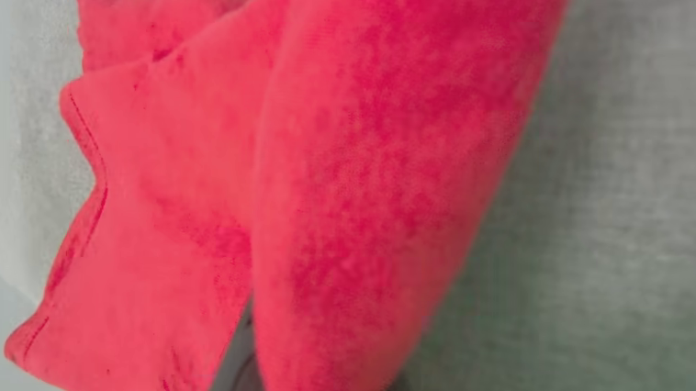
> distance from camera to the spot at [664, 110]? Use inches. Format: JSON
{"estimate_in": 3.5}
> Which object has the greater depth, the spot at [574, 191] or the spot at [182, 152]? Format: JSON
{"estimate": "spot at [182, 152]"}
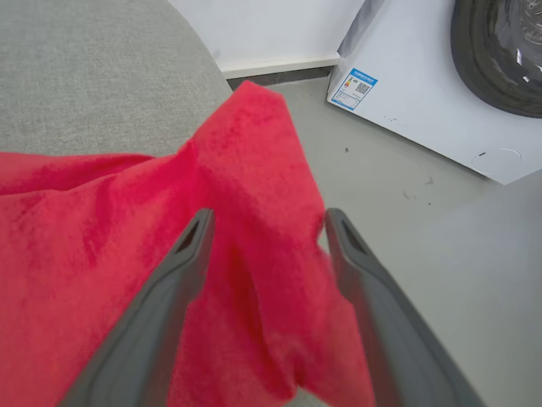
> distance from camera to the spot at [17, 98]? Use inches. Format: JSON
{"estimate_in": 5.7}
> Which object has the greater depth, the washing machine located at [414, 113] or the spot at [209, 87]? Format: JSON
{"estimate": "washing machine located at [414, 113]"}
